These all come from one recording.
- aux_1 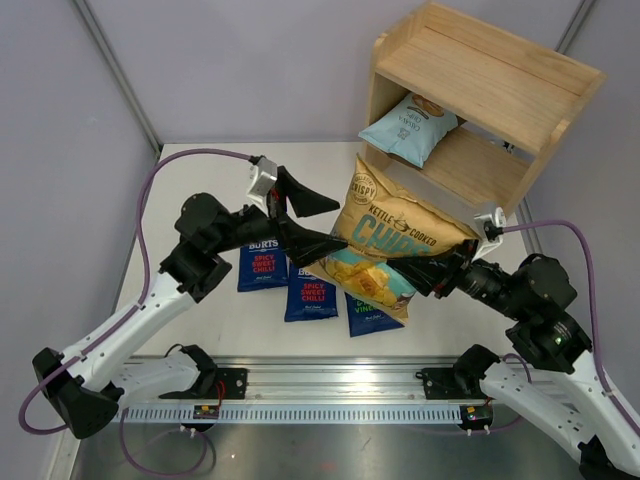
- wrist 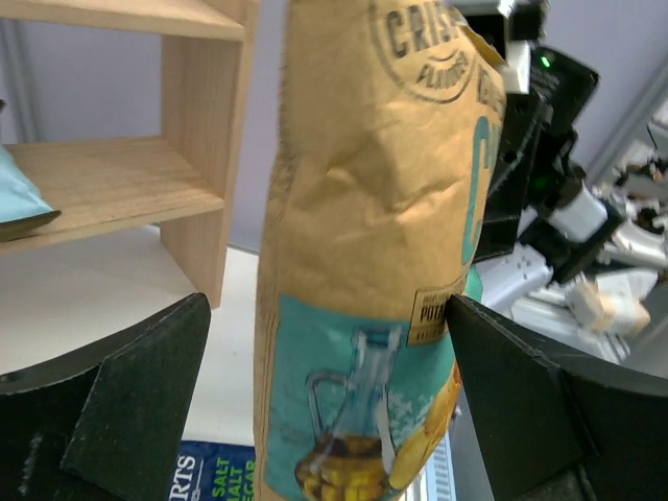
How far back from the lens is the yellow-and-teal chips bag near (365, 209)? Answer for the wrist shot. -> approx. 12.8 centimetres
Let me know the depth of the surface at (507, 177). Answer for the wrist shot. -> approx. 25.7 centimetres
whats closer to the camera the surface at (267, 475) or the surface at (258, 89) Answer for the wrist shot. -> the surface at (267, 475)
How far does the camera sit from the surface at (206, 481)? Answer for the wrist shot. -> approx. 44.2 centimetres
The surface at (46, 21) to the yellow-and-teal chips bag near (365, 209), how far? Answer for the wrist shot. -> approx. 34.0 centimetres
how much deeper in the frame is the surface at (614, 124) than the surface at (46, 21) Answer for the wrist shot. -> approx. 35.9 centimetres
